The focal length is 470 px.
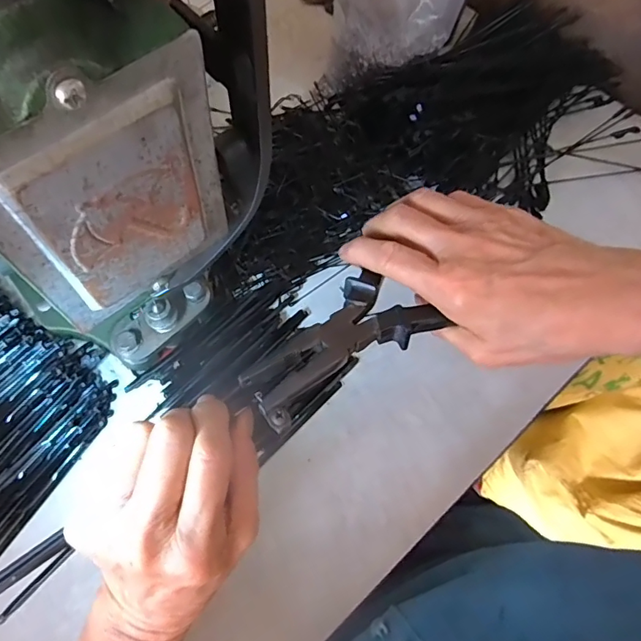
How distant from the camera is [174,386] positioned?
35.8 centimetres

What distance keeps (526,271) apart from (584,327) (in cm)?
3.4

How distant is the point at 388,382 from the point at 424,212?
0.160m

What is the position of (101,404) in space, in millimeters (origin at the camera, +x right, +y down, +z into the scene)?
(-166, 63, 343)

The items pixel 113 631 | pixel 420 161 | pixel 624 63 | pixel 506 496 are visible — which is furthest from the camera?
pixel 506 496

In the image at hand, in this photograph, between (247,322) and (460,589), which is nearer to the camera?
(460,589)

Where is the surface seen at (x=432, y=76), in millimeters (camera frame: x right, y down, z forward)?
(96, -215, 416)

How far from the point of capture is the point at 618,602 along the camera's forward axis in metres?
0.241

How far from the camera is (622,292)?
229 millimetres

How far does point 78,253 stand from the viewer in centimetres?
16.5

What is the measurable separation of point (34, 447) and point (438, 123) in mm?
419

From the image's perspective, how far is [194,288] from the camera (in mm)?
343

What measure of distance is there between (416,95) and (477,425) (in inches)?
10.89

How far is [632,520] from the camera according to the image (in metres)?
0.790

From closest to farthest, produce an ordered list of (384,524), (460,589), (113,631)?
(113,631)
(460,589)
(384,524)

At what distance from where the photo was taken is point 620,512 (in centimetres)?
80.2

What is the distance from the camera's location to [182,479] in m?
0.196

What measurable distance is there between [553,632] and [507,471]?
2.719 feet

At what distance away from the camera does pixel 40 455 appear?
1.063ft

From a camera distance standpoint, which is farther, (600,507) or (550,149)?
(600,507)

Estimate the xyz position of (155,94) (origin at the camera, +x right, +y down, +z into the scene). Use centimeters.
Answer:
(-5.3, -7.3, 14.2)

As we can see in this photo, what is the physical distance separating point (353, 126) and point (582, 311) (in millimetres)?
281
